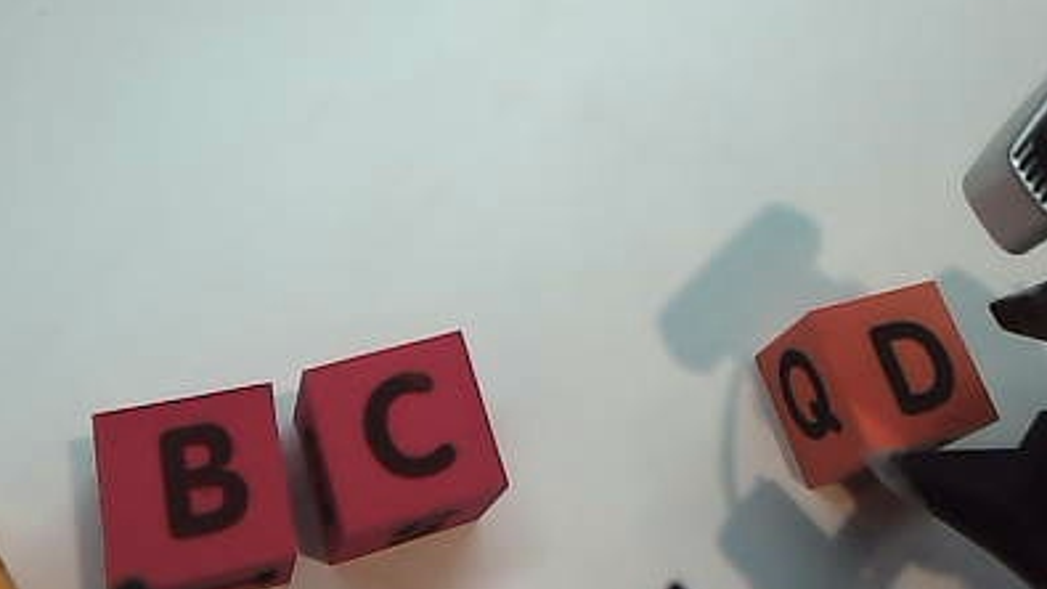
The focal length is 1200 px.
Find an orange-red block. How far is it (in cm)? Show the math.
Position in the image: (873, 375)
Edge pixels: (779, 415), (964, 343)
Size in the image = √((964 − 779)² + (415 − 343)²) = 199 px
Actual size ≈ 6.9 cm
Depth = focal length × actual size / size in the image = 1200 × 6.9 / 199 = 41.6 cm
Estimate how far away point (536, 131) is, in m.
0.474
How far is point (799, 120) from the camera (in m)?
0.502
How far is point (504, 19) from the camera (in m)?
0.495
